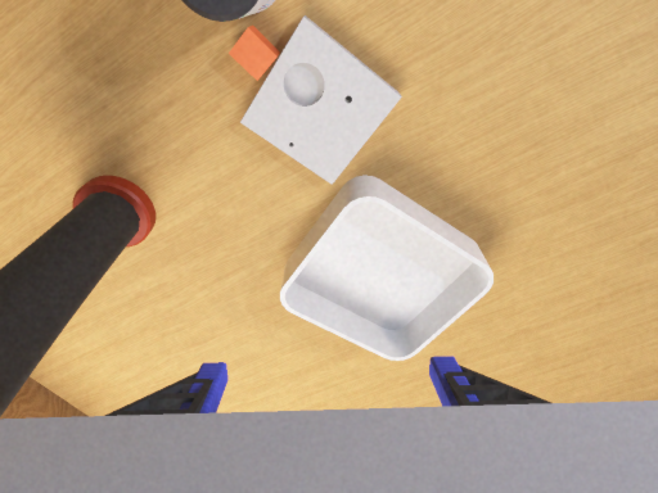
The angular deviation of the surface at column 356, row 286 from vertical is 90 degrees.
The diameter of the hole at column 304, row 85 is 41 mm.
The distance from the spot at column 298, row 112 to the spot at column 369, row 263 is 218 mm.
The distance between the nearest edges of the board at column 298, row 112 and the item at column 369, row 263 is 17 mm.
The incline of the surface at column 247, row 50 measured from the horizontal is 0 degrees.
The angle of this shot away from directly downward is 33 degrees.
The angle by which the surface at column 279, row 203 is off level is 0 degrees.
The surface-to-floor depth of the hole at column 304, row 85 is 8 mm.
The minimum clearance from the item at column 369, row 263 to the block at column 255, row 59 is 147 mm.
